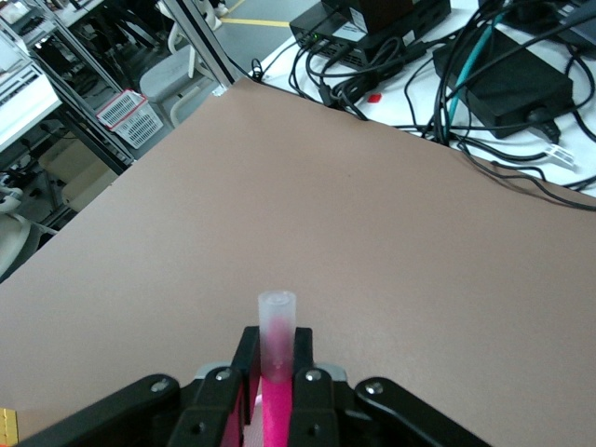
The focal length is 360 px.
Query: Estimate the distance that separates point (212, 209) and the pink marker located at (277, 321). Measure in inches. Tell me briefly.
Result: Approximately 16.9 inches.
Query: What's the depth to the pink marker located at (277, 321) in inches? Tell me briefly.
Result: 5.6 inches.
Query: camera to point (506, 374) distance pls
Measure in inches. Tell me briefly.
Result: 10.8 inches, roughly.
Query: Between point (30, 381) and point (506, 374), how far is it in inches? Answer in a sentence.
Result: My estimate is 23.0 inches.
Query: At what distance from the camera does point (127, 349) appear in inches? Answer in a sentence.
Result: That's 17.9 inches.
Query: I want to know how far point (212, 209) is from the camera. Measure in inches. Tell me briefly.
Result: About 21.5 inches from the camera.
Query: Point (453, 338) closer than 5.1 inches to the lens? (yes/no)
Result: no
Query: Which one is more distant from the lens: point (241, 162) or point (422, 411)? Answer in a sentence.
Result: Point (241, 162) is the farther one.
